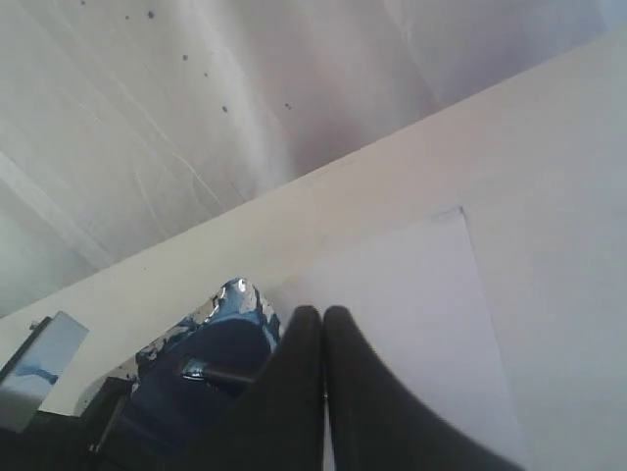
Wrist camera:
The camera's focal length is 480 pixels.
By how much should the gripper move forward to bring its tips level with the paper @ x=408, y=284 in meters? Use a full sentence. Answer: Moving straight along its axis, the tool tip reaches the level of the paper @ x=408, y=284 after 0.283 metres.
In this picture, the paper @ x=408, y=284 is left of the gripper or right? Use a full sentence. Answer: In this image, the paper @ x=408, y=284 sits on the gripper's right.
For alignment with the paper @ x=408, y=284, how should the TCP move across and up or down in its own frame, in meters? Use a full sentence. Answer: In the end effector's frame, pointing the fingers straight at the paper @ x=408, y=284 calls for a shift of 0.087 metres to the right and 0.136 metres down.
